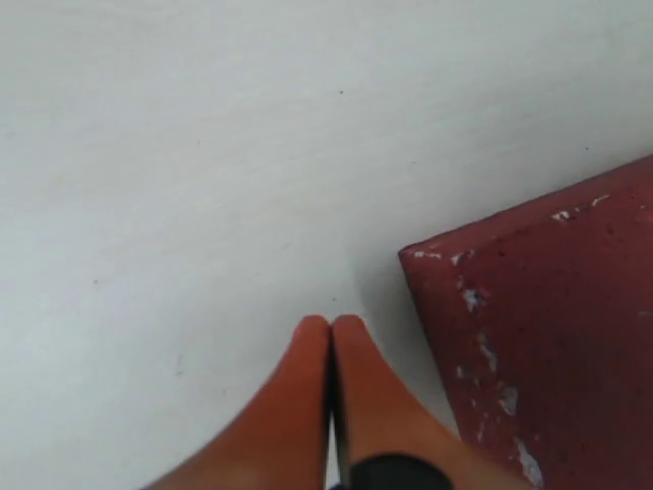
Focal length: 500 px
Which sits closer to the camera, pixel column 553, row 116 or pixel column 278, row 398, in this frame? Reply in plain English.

Measured from the camera, the closer of pixel column 553, row 116 and pixel column 278, row 398 is pixel column 278, row 398.

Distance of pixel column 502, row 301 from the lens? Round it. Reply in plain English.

From the lens, pixel column 502, row 301 is about 6 inches away.

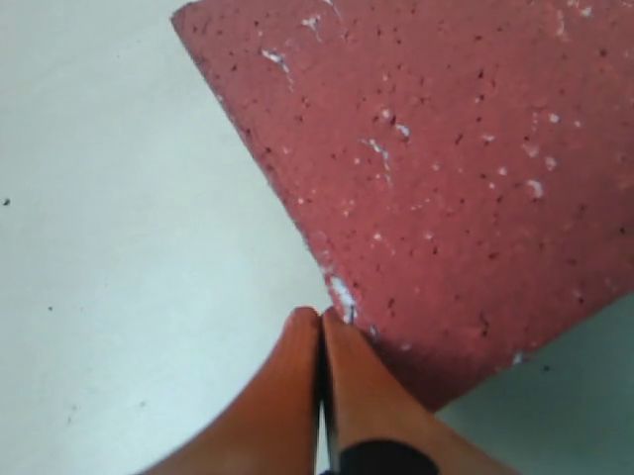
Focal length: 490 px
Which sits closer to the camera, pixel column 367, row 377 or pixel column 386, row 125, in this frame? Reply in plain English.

Measured from the camera, the closer of pixel column 367, row 377 and pixel column 386, row 125 is pixel column 367, row 377.

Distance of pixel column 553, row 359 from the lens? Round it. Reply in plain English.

From the lens, pixel column 553, row 359 is about 6 inches away.

